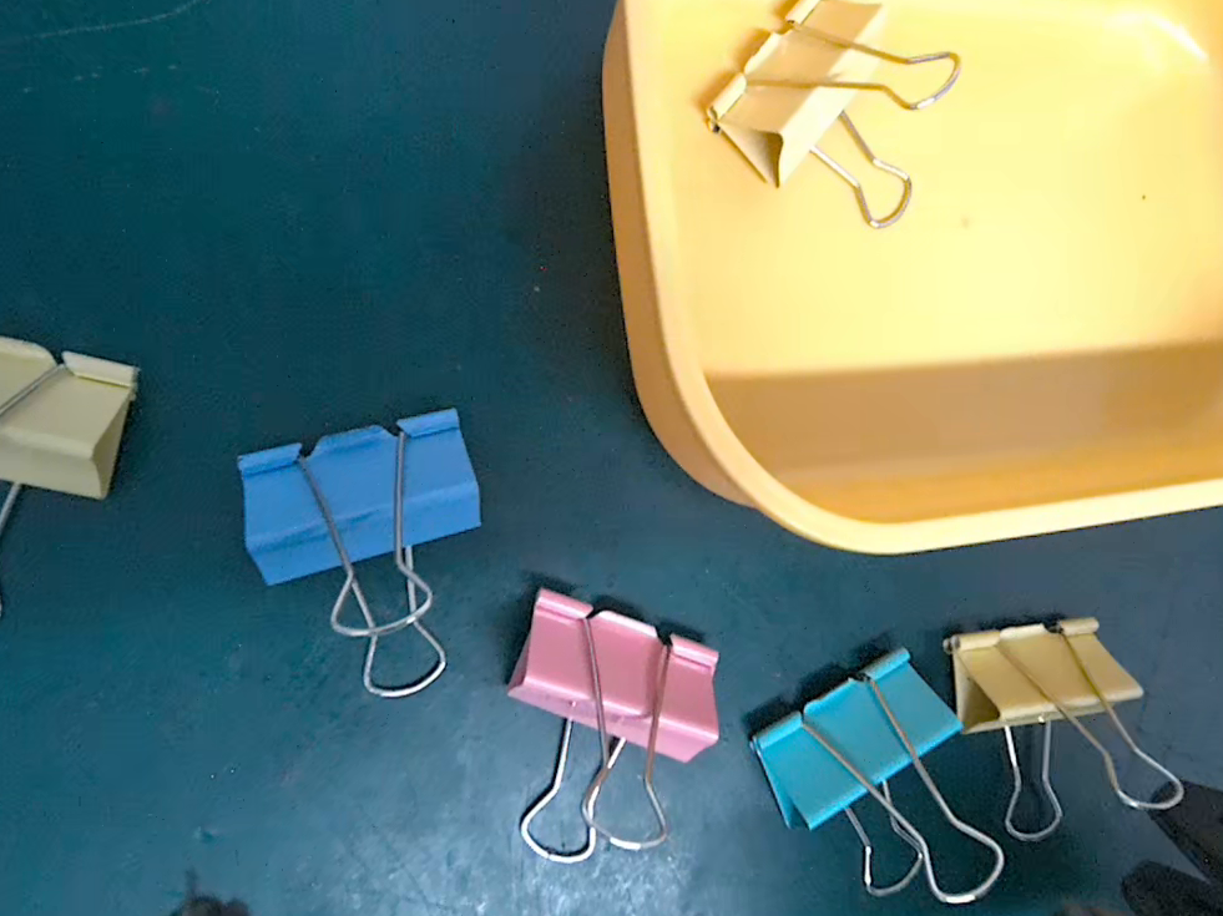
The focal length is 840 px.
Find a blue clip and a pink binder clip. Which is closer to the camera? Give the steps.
Blue clip: pixel (873, 728), depth ≈ 23.3 cm
Pink binder clip: pixel (599, 671), depth ≈ 20.8 cm
Depths: 20.8 < 23.3
Closer: pink binder clip
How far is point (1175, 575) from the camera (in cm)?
27.3
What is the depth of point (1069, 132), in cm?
26.6
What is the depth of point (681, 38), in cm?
23.0
